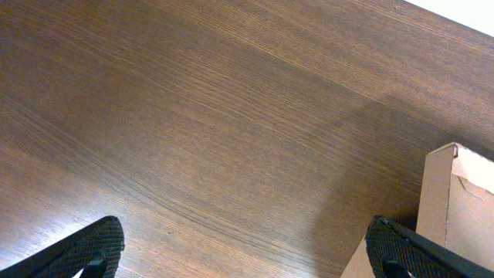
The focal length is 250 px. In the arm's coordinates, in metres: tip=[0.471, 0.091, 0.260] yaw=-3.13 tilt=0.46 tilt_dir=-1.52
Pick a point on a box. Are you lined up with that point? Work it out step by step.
Box: at (455, 221)
Where the gripper would land: (250, 164)
Error right in the picture ≈ 0.238 m
Error up in the picture ≈ -0.057 m
Picture right, in the arm's axes = (cos(yaw), sin(yaw)) = (cos(-3.13), sin(-3.13)) = (-1.000, -0.012)
Picture up, in the arm's axes = (-sin(yaw), cos(yaw)) = (0.012, -1.000)
Move = error right × picture right + error up × picture up = 0.238 × (-1.000, -0.012) + (-0.057) × (0.012, -1.000) = (-0.239, 0.054) m
Goal = tip + move = (0.471, 0.091) + (-0.239, 0.054) = (0.232, 0.145) m
Distance to move = √((-0.239)² + 0.054²) = 0.245 m
Lined up (within 0.02 m)? 0.245 ≥ 0.02, so no
